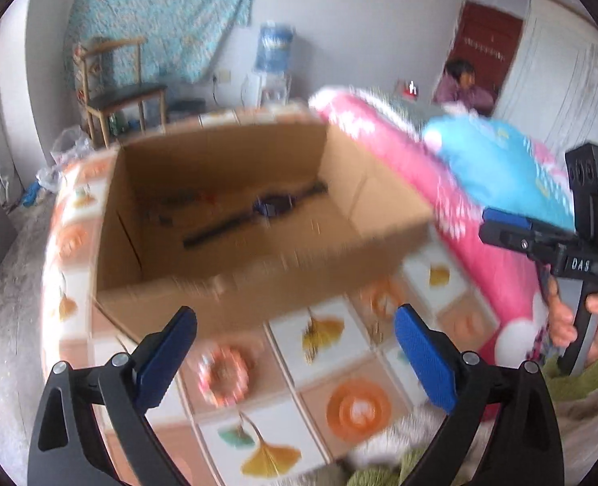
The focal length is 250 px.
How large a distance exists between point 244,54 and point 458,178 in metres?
1.776

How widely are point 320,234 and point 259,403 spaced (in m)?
0.224

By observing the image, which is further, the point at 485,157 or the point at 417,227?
the point at 485,157

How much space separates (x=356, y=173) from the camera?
1.054 feet

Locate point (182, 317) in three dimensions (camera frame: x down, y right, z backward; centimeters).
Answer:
(3.3, -5.1, -9.7)

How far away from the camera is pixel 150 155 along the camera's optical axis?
0.258m

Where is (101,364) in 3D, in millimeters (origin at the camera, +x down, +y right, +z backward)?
(122, -196, -165)

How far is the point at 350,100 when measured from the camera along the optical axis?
66.3cm

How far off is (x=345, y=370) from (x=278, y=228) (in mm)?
196

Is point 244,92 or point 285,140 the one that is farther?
point 244,92

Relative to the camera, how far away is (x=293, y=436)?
6.61 inches

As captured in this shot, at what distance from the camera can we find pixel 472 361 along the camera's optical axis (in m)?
0.061

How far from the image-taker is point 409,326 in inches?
3.73

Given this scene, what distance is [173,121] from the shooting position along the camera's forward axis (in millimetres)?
1235

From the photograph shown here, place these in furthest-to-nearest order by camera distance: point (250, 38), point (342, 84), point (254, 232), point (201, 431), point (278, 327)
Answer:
point (342, 84), point (250, 38), point (254, 232), point (278, 327), point (201, 431)

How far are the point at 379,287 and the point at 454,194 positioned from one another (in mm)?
306

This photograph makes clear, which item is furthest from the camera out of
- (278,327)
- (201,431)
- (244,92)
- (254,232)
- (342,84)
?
(342,84)

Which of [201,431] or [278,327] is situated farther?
[278,327]

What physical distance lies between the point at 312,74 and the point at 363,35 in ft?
2.133

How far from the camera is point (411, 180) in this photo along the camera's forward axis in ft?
1.574

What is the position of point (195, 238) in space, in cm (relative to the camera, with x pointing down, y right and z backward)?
(-0.6, -12.7, -28.6)

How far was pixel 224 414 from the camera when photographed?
0.560ft

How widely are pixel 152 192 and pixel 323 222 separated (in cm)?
24.8
